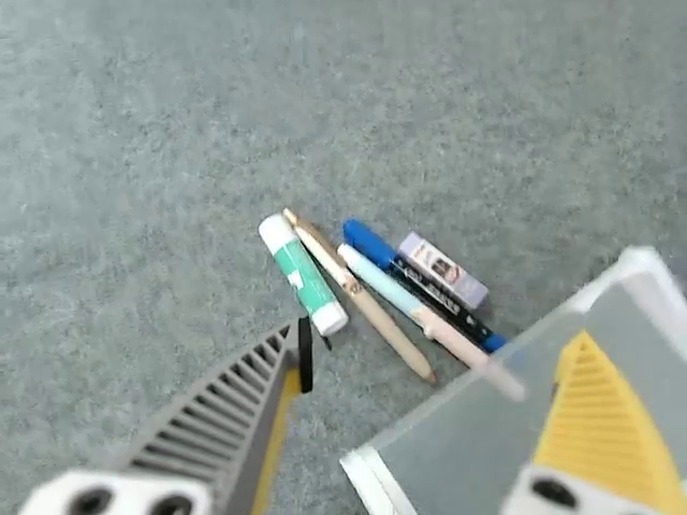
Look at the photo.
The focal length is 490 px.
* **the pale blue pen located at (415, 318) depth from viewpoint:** 12 in
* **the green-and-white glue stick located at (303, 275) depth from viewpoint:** 12 in
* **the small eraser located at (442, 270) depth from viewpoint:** 12 in
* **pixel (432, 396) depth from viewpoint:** 11 in
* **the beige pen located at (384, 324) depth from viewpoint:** 12 in
